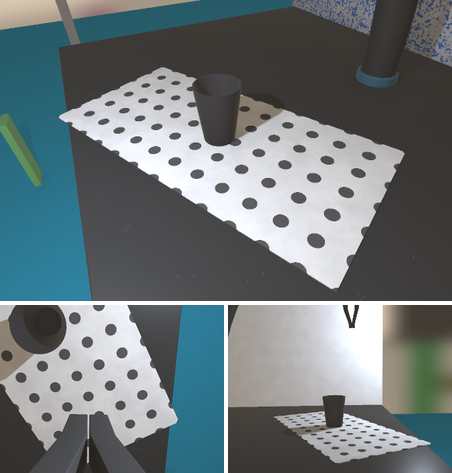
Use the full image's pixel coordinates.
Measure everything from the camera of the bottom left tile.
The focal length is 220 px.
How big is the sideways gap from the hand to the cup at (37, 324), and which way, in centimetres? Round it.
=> Probably 10 centimetres left.
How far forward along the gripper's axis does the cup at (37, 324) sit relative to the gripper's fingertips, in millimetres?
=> Roughly 335 millimetres.
